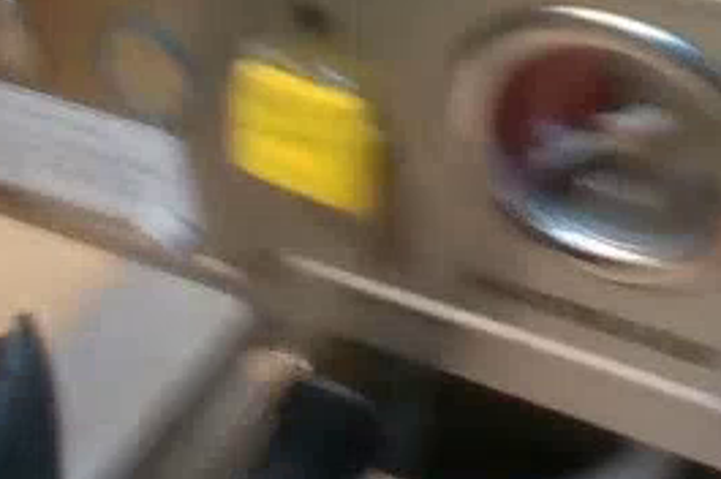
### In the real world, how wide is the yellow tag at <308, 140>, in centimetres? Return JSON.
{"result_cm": 2.3}

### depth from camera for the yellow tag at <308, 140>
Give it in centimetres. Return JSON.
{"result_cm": 23.8}

